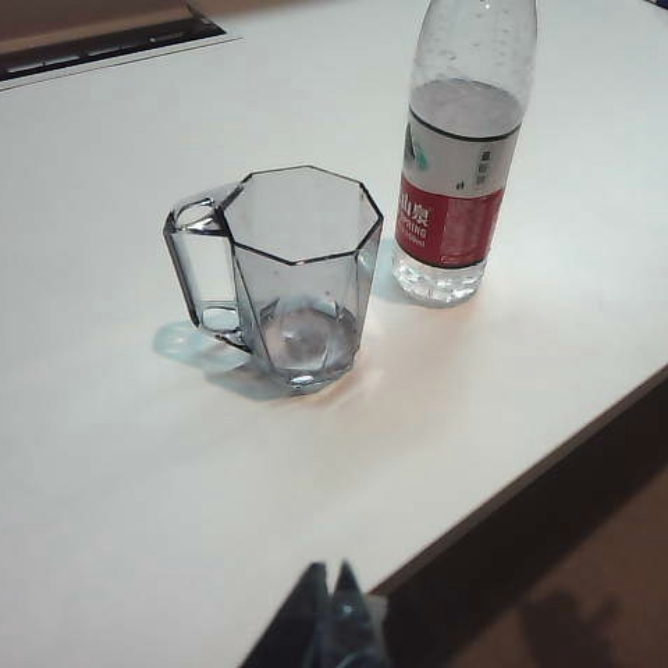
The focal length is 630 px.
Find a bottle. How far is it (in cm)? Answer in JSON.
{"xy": [471, 77], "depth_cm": 31.5}
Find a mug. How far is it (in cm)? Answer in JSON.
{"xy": [304, 312], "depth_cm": 31.8}
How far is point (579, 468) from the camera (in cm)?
124.3
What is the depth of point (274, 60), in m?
0.651
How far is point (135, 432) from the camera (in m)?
0.338
